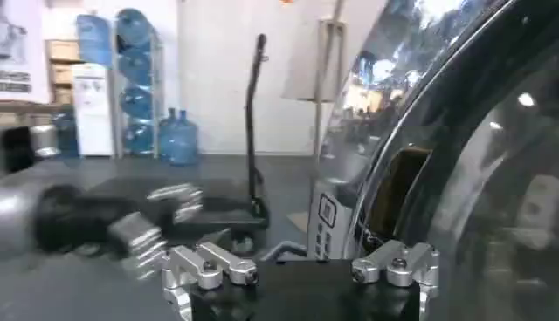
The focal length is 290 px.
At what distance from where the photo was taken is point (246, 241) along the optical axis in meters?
1.206

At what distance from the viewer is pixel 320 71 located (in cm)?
146.7

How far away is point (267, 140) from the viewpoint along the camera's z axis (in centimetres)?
372.0

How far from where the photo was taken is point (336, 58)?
1498 mm

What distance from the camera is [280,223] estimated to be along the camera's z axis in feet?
5.321

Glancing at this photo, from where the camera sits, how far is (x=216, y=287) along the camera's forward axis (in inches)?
5.21

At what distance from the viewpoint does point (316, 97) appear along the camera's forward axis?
1518 millimetres

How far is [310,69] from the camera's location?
4.890 ft

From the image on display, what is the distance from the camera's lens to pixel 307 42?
145.8 cm

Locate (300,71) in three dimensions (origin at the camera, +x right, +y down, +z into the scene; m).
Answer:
(0.094, -0.492, 1.510)

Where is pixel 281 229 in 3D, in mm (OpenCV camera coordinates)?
(-6, 339, 1545)

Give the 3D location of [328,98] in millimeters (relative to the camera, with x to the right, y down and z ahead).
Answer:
(246, -364, 1548)
